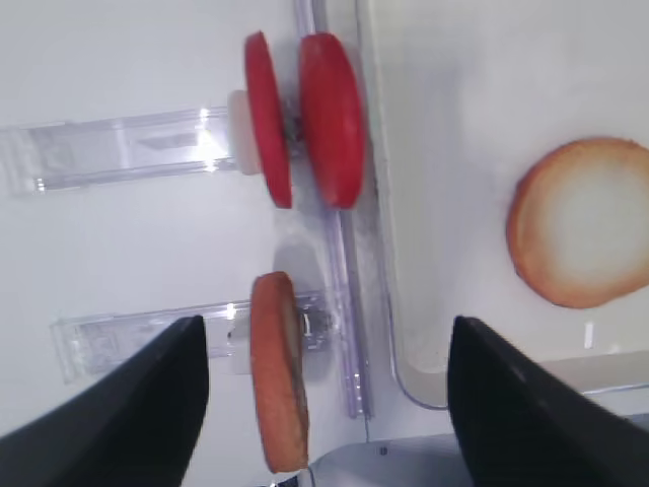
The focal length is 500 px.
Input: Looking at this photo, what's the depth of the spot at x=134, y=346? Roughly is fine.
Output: Approximately 0.31 meters.
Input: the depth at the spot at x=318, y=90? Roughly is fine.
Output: About 0.21 meters from the camera.
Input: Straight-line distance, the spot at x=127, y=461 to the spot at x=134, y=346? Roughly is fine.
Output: About 0.25 meters.
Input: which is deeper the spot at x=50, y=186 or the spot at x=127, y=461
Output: My answer is the spot at x=50, y=186.
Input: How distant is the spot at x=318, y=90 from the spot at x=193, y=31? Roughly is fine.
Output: roughly 0.10 meters
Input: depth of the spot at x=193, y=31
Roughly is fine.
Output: 0.27 meters or so.
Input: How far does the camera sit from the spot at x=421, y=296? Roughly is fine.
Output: About 0.31 meters.
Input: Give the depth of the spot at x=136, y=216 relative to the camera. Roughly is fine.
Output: The spot at x=136, y=216 sits about 0.29 meters away.
